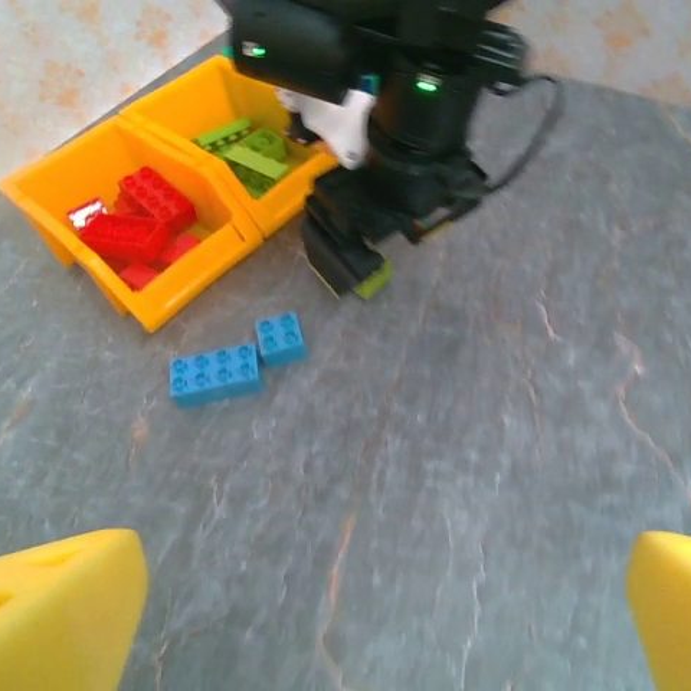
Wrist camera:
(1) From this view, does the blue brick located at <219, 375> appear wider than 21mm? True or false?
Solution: true
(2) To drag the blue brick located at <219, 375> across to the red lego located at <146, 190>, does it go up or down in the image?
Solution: up
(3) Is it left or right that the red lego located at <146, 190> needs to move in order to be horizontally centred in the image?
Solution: right
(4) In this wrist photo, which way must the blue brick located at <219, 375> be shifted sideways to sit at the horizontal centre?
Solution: right
